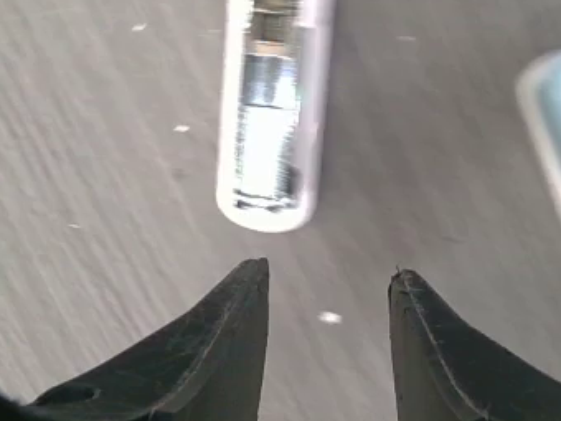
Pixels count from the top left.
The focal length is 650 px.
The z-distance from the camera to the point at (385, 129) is 21 cm.
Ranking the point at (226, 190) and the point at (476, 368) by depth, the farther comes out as the point at (226, 190).
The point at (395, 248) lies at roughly 21 cm from the camera.
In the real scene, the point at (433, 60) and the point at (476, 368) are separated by 14 cm, point to point.
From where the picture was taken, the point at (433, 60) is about 20 cm away.
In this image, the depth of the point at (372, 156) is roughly 21 cm.
